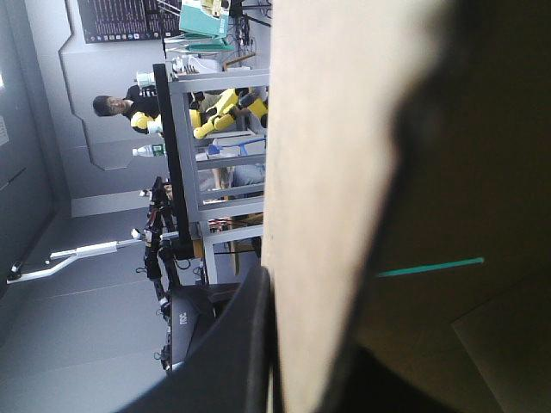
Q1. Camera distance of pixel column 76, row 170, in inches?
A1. 202 inches

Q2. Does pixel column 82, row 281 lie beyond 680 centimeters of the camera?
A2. No

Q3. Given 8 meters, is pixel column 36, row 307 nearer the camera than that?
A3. Yes

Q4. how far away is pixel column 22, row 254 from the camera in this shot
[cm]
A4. 444 centimeters

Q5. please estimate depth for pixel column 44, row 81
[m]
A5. 4.69 meters

